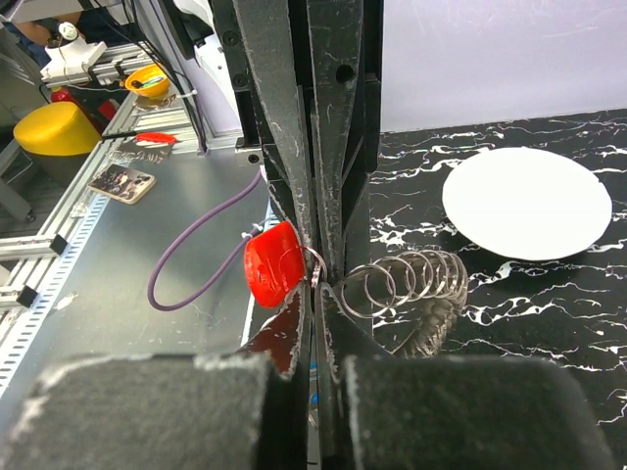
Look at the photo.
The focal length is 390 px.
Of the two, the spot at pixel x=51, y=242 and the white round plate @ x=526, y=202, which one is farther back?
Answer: the spot at pixel x=51, y=242
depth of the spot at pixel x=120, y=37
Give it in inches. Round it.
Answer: 49 in
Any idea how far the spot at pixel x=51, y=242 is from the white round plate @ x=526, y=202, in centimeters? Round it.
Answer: 78 cm
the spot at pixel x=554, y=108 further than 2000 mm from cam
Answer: no
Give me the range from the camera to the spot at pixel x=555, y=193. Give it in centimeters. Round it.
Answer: 54 cm
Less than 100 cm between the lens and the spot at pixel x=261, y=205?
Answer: yes
